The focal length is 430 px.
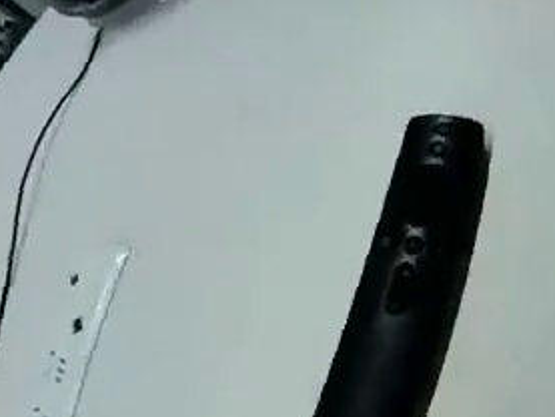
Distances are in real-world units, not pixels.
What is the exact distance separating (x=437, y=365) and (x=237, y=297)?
0.103m

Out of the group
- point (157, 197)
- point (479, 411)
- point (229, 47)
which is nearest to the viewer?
point (479, 411)

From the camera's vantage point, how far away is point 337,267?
19.4cm

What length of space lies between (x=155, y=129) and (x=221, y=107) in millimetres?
58

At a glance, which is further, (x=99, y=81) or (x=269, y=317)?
(x=99, y=81)

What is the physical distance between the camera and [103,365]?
23.0 centimetres

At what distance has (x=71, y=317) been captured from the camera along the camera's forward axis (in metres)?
0.260

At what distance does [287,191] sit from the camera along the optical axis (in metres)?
0.225

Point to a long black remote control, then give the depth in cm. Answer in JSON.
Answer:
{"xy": [403, 285], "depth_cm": 16.3}

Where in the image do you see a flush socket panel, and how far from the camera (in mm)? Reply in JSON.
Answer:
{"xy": [71, 361], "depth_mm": 243}

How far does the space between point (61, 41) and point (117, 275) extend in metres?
0.447

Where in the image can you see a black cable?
(7, 283)

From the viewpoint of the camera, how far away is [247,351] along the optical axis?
0.636 ft

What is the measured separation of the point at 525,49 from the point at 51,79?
0.508 metres

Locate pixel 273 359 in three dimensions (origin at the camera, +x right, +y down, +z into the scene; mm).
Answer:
(-2, 69, 186)

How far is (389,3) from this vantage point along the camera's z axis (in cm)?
26.2

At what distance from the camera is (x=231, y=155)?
0.255 meters

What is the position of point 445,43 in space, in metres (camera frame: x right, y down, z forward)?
(0.098, -0.101, 0.227)

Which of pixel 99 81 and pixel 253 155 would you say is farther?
pixel 99 81

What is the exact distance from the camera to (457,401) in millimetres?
144
